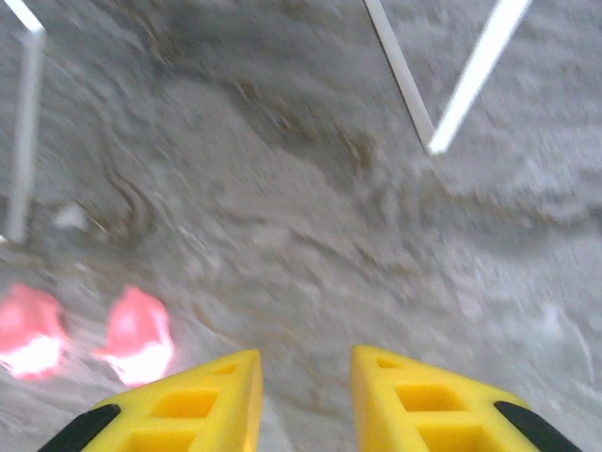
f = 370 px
Q1. Width across the pink pig at (138, 348), please. [metres] Round it. Format: JSON
A1. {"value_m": 0.04}

Q2. Find the distance between the pink pig at (138, 348) and the camera. [metres] Round it. Format: JSON
A2. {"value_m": 0.18}

